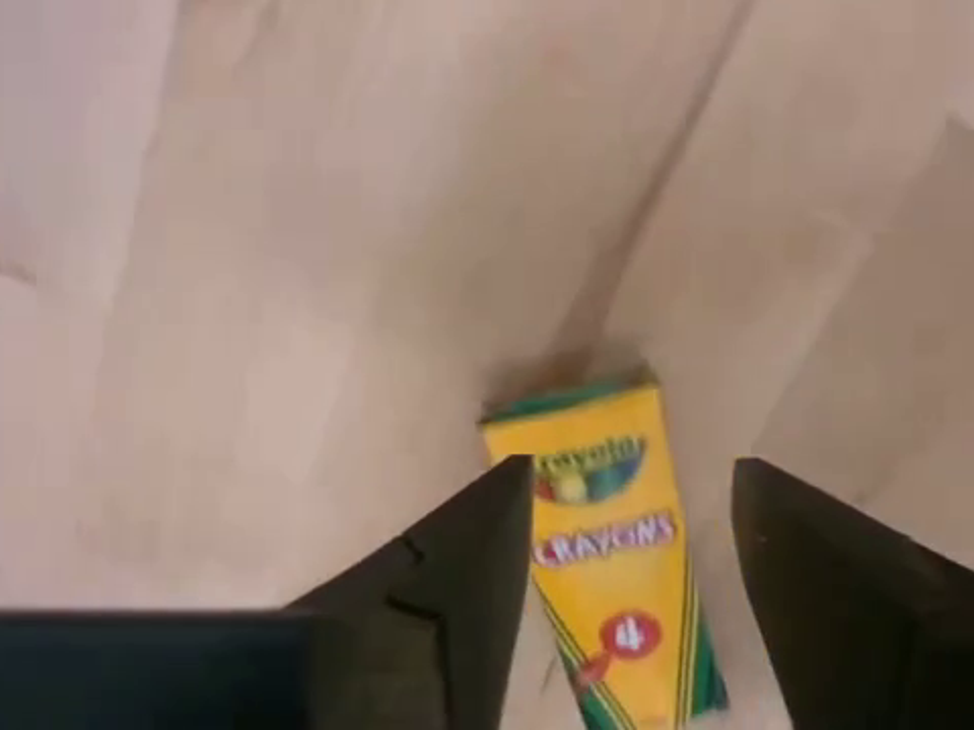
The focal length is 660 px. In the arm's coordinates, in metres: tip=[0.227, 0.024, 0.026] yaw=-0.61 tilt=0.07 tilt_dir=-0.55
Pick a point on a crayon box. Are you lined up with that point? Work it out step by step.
Crayon box: pixel (609, 548)
Going straight down, the gripper lands at: (625, 414)
Gap right in the picture ≈ -0.003 m
Gap up in the picture ≈ -0.031 m
Picture right, in the arm's axes = (cos(yaw), sin(yaw)) = (cos(-0.61), sin(-0.61)) = (0.820, -0.573)
Picture up, in the arm's axes = (-sin(yaw), cos(yaw)) = (0.573, 0.820)
Move = gap right · picture right + gap up · picture up = -0.003 · (0.820, -0.573) + (-0.031) · (0.573, 0.820) = (-0.020, -0.024) m
Goal = tip + move = (0.227, 0.024) + (-0.020, -0.024) = (0.207, 0.000) m
Distance to move = √((-0.020)² + (-0.024)²) = 0.031 m
Lined up (within 0.02 m)? 0.031 ≥ 0.02, so no
